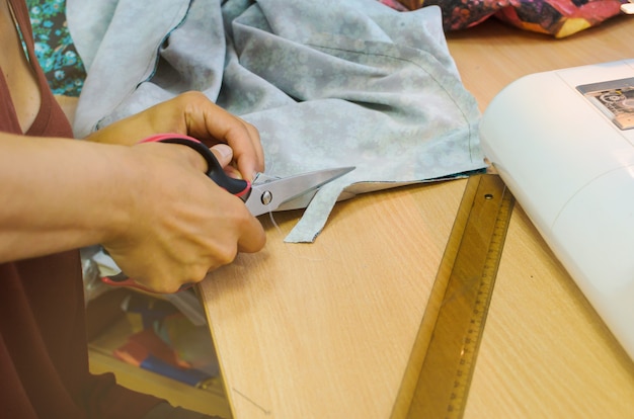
Depth estimate for the scissors blade seen at (289, 188), please. (in centimeters) Just the number. Answer: 69
Depth estimate for the scissors, please. (in centimeters) Just the number. Answer: 66
Depth estimate for the spot at (73, 89), please. (in centimeters) Just the number. Answer: 87
Depth estimate for the spot at (316, 284), please. (in centimeters) Just the number. Answer: 65
Depth estimate for the spot at (377, 80), please. (in centimeters) Just the number. Answer: 79
Depth estimate for the spot at (372, 279), please. (in centimeters) Just the number. Answer: 65
Please compute the straight-line distance between the scissors seen at (243, 188) and the scissors blade seen at (289, 188). (in centimeters) Just the number. Answer: 4
what's the real distance the spot at (73, 89) to the spot at (372, 279)
(in centimeters) Just the number. Answer: 40
